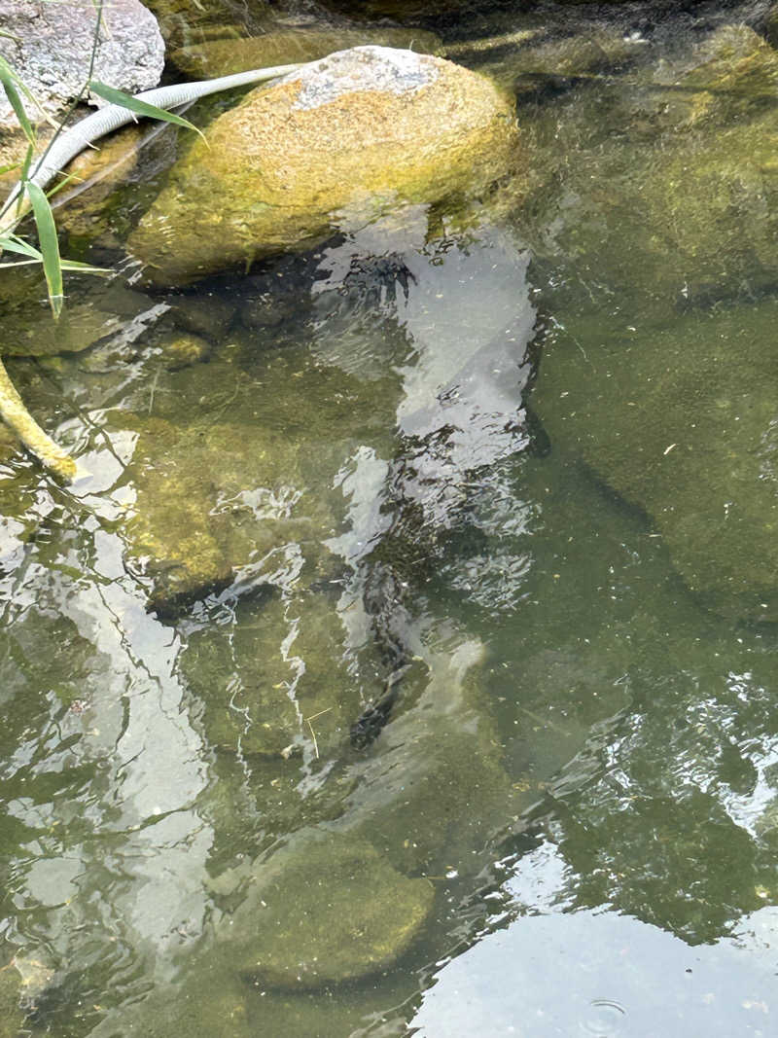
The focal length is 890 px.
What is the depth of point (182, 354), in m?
3.430
